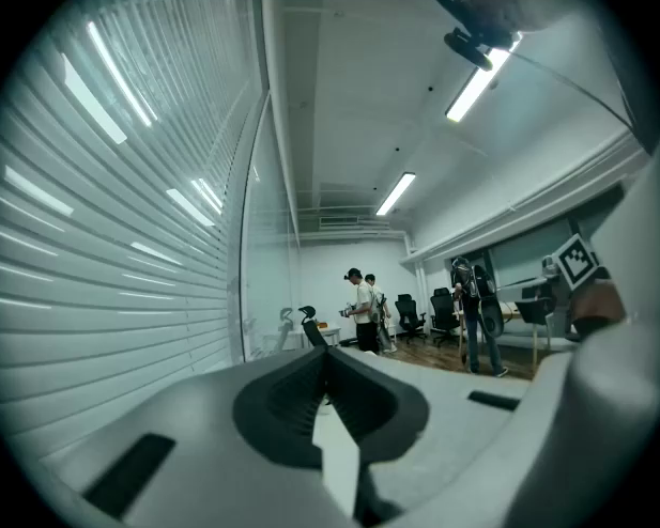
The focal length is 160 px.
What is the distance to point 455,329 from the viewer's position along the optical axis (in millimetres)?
2867

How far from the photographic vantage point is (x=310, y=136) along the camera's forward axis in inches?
73.93

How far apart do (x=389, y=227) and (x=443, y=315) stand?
2396 millimetres

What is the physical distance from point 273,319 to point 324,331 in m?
1.78

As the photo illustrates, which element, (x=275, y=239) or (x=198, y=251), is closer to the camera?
(x=198, y=251)

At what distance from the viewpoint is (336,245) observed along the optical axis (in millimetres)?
3898

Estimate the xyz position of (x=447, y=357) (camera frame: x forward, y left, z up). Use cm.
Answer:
(207.6, -193.5, -153.1)

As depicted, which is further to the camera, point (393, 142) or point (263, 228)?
point (393, 142)

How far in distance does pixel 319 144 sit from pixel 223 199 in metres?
2.22

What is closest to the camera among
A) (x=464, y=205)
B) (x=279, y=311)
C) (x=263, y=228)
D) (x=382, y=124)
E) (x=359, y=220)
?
(x=263, y=228)

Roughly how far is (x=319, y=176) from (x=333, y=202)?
2.898 feet

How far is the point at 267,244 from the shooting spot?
78.8 cm

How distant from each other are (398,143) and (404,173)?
0.54 metres

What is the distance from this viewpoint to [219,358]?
0.28 meters

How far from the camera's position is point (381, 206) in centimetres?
279.2

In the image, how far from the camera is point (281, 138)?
3.772 ft

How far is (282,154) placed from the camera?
45.52 inches

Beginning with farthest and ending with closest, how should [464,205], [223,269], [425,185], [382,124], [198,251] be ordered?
[425,185] → [464,205] → [382,124] → [223,269] → [198,251]

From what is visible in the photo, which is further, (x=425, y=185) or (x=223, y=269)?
(x=425, y=185)

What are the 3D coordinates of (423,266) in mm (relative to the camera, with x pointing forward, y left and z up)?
(3708, -2322, -61)

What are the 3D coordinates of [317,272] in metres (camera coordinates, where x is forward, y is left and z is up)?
(3.694, 0.296, -0.185)

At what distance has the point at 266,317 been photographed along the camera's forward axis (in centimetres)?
64.3

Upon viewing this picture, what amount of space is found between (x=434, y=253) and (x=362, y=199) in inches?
81.24
